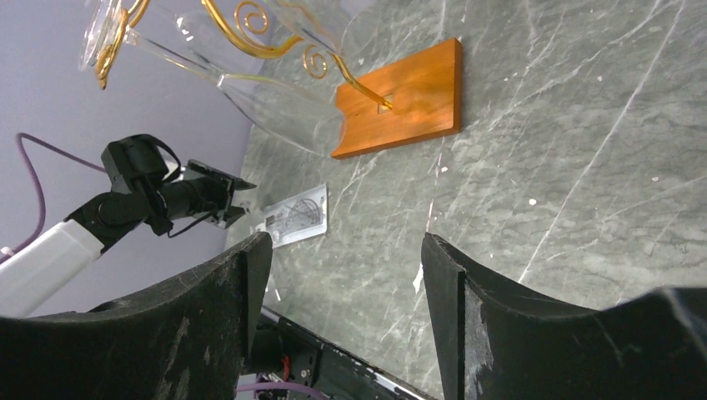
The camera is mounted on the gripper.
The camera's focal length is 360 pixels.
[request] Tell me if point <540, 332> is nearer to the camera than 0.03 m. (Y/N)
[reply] N
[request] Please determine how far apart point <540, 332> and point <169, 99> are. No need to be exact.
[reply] My estimate is 0.80 m.
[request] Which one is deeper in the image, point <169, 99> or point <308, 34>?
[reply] Point <169, 99>, I'd say.
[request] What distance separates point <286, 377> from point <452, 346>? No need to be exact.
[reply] It comes to 0.52 m.
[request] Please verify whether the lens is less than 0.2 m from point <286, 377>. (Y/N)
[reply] N
